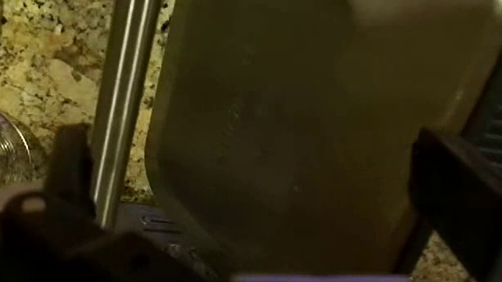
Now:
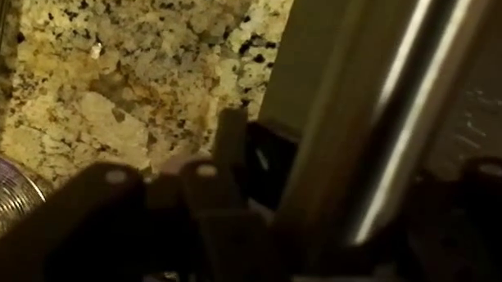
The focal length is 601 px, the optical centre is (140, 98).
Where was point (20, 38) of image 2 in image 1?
[4, 21]
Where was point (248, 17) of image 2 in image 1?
[166, 4]
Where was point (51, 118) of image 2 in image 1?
[27, 78]
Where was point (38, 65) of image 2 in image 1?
[17, 40]
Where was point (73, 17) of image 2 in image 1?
[40, 5]
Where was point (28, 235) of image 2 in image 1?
on the gripper
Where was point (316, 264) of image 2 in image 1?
on the gripper
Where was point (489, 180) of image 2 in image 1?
on the gripper
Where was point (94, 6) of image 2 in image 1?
out of view
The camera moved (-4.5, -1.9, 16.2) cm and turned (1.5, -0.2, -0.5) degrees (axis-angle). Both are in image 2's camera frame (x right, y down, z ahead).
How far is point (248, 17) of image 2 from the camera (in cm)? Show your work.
Same point in image 1: (166, 4)
Lens distortion: small
Corrected for the turn = (166, 4) rotated by (-1.5, 0.2, 0.5) degrees = (169, 20)
Disparity in x = 169 - 248 = -79 px
Pixels from centre = 169 - 140 = 29 px
Depth = (focal length * move right - pixels from centre * move ahead) / disparity = (601 * (-4.5) - 29 * 16.2) / (-79) = (-2704.5 - 469.8) / (-79) = -3174.3 / (-79) = 40.2 cm
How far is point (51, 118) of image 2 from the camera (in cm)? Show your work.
Same point in image 1: (27, 78)
Lens distortion: small
Corrected for the turn = (27, 78) rotated by (-1.5, 0.2, 0.5) degrees = (29, 93)
Disparity in y = 93 - 118 = -25 px
Pixels from centre = 93 - 98 = -5 px
Depth = (focal length * move down - pixels from centre * move ahead) / disparity = (601 * (-1.9) - (-5) * 16.2) / (-25) = (-1141.9 - (-81)) / (-25) = -1060.9 / (-25) = 42.4 cm
